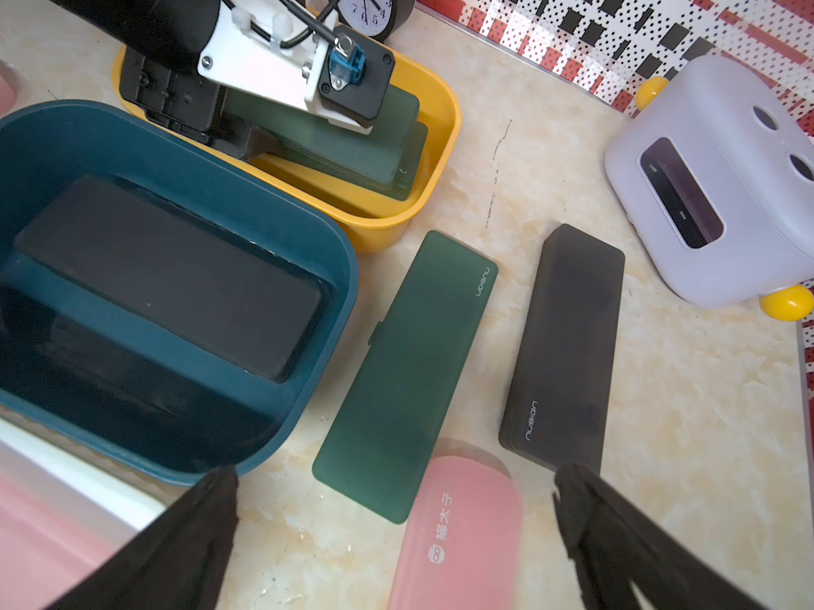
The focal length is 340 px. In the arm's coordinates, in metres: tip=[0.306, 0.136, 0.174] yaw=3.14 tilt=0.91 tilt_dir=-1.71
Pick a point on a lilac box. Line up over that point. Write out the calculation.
Lilac box: pixel (737, 185)
Spot straight below the gripper: (355, 481)
Gap right in the image ≈ 0.288 m
Gap up in the image ≈ 0.200 m
Image right, in the arm's axes = (cos(yaw), sin(yaw)) = (cos(3.14), sin(3.14)) = (-1.000, 0.002)
Image up, in the arm's axes = (-sin(yaw), cos(yaw)) = (-0.002, -1.000)
Move = gap right * image right + gap up * image up = 0.288 * (-1.000, 0.002) + 0.200 * (-0.002, -1.000) = (-0.288, -0.199) m
Target = tip + move = (0.306, 0.136) + (-0.288, -0.199) = (0.018, -0.063) m
Distance to move = sqrt((-0.288)^2 + (-0.199)^2) = 0.350 m
Lined up already (within 0.02 m)? 0.350 >= 0.02, so no
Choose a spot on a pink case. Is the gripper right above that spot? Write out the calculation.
Pink case: pixel (462, 529)
Spot straight below the gripper: (355, 481)
Gap right in the image ≈ 0.074 m
Gap up in the image ≈ -0.027 m
Image right, in the arm's axes = (cos(yaw), sin(yaw)) = (cos(3.14), sin(3.14)) = (-1.000, 0.002)
Image up, in the arm's axes = (-sin(yaw), cos(yaw)) = (-0.002, -1.000)
Move = gap right * image right + gap up * image up = 0.074 * (-1.000, 0.002) + (-0.027) * (-0.002, -1.000) = (-0.074, 0.027) m
Target = tip + move = (0.306, 0.136) + (-0.074, 0.027) = (0.232, 0.163) m
Distance to move = sqrt((-0.074)^2 + 0.027^2) = 0.079 m
Lined up (within 0.02 m)? 0.079 >= 0.02, so no
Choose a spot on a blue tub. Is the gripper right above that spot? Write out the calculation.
Blue tub: pixel (341, 316)
Spot straight below the gripper: (355, 481)
Gap right in the image ≈ -0.016 m
Gap up in the image ≈ 0.087 m
Image right, in the arm's axes = (cos(yaw), sin(yaw)) = (cos(3.14), sin(3.14)) = (-1.000, 0.002)
Image up, in the arm's axes = (-sin(yaw), cos(yaw)) = (-0.002, -1.000)
Move = gap right * image right + gap up * image up = -0.016 * (-1.000, 0.002) + 0.087 * (-0.002, -1.000) = (0.016, -0.087) m
Target = tip + move = (0.306, 0.136) + (0.016, -0.087) = (0.322, 0.049) m
Distance to move = sqrt(0.016^2 + (-0.087)^2) = 0.088 m
Lined up (within 0.02 m)? 0.088 >= 0.02, so no
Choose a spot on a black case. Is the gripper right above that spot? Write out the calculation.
Black case: pixel (563, 342)
Spot straight below the gripper: (355, 481)
Gap right in the image ≈ 0.165 m
Gap up in the image ≈ 0.096 m
Image right, in the arm's axes = (cos(yaw), sin(yaw)) = (cos(3.14), sin(3.14)) = (-1.000, 0.002)
Image up, in the arm's axes = (-sin(yaw), cos(yaw)) = (-0.002, -1.000)
Move = gap right * image right + gap up * image up = 0.165 * (-1.000, 0.002) + 0.096 * (-0.002, -1.000) = (-0.165, -0.096) m
Target = tip + move = (0.306, 0.136) + (-0.165, -0.096) = (0.141, 0.040) m
Distance to move = sqrt((-0.165)^2 + (-0.096)^2) = 0.191 m
Lined up (within 0.02 m)? 0.191 >= 0.02, so no
